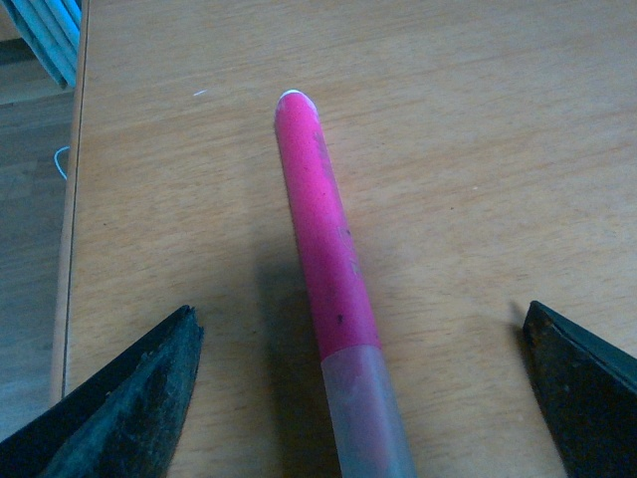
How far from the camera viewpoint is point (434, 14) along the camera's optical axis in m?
0.188

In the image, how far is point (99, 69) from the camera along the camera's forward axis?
178 millimetres

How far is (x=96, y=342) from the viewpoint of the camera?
108 millimetres

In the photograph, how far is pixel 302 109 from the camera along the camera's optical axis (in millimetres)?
133

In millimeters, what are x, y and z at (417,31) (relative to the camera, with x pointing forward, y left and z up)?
(181, -46, 98)

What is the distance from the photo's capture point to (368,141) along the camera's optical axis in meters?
0.142

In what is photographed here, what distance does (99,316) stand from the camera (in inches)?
4.40

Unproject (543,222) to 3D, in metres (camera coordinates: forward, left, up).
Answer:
(0.121, -0.069, 0.007)

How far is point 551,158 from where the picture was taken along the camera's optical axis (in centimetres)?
13.4

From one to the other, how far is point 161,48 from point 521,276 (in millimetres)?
181

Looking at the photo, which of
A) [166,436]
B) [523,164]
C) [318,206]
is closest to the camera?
[166,436]

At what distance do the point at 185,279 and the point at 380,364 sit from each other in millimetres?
62

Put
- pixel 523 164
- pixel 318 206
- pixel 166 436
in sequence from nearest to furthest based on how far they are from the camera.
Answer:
pixel 166 436 → pixel 318 206 → pixel 523 164

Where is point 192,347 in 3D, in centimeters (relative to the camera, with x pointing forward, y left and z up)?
(9.9, 3.1, -2.5)

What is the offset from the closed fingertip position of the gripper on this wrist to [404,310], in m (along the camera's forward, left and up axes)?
(0.005, -0.013, 0.001)

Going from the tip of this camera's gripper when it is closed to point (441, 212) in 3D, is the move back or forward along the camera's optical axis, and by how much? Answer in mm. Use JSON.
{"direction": "forward", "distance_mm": 22}

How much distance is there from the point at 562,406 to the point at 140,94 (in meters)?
0.181

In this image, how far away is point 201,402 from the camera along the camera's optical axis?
0.322ft

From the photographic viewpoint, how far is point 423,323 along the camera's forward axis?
105mm

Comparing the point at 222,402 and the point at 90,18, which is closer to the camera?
the point at 222,402

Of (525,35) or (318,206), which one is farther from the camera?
(525,35)

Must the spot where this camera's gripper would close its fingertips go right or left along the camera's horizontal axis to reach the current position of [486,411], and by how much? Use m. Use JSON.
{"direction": "right", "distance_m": 0.029}

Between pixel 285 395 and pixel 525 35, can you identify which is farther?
pixel 525 35

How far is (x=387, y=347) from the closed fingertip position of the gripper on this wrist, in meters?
0.011

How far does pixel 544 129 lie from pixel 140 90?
16.1cm

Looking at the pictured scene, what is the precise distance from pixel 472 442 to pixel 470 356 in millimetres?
20
